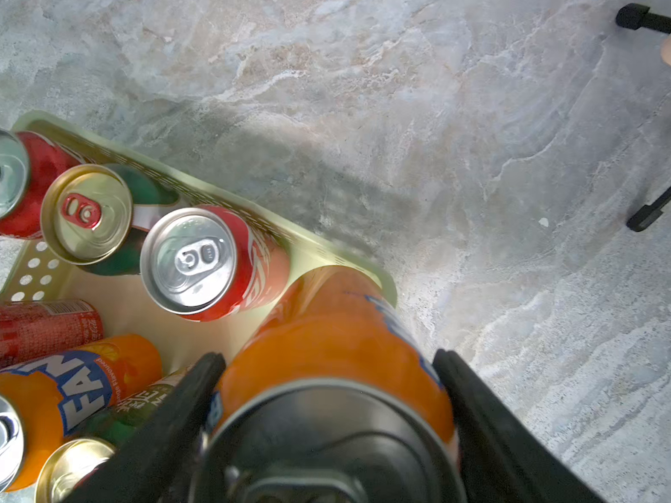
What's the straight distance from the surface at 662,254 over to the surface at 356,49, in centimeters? About 33.9 centimeters, straight-line.
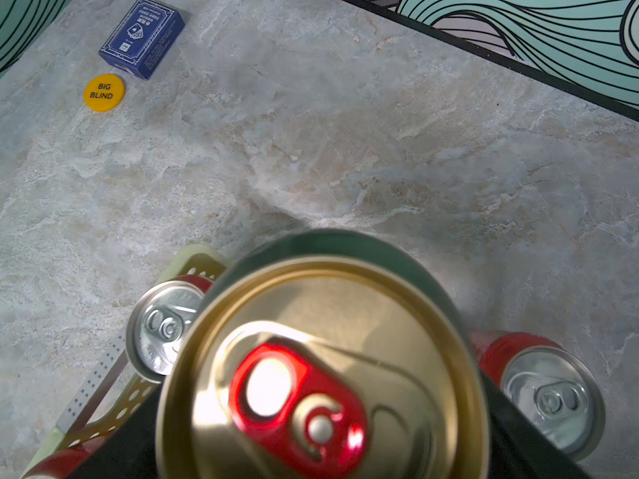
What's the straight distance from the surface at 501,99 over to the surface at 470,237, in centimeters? About 17.9 centimeters, straight-line.
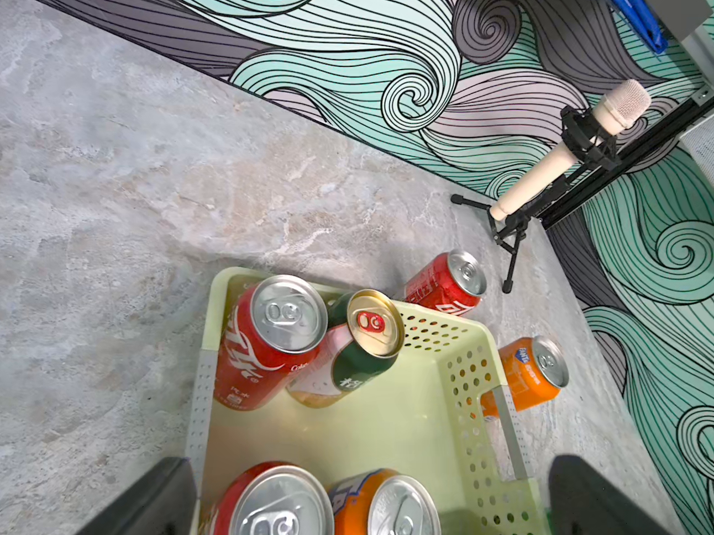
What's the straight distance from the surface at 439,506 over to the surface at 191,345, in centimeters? About 27.2 centimeters, straight-line.
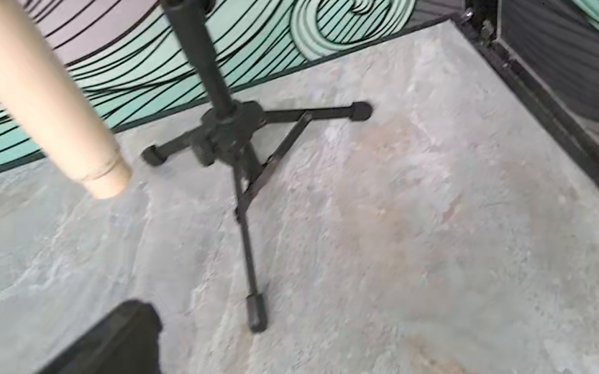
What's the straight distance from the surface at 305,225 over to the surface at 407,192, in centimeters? About 8.6 centimeters, straight-line.
